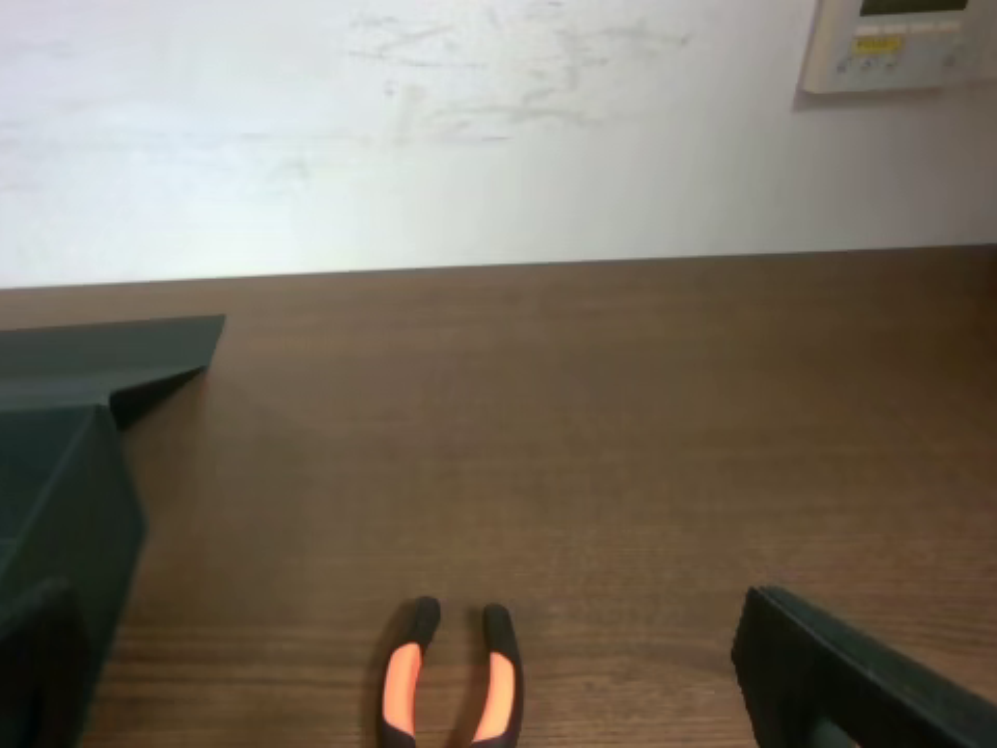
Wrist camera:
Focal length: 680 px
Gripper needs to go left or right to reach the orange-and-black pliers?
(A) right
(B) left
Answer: (A) right
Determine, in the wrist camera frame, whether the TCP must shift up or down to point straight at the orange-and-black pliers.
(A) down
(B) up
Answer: (A) down
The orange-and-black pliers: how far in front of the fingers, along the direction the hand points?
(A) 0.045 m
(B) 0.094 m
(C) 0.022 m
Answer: (B) 0.094 m
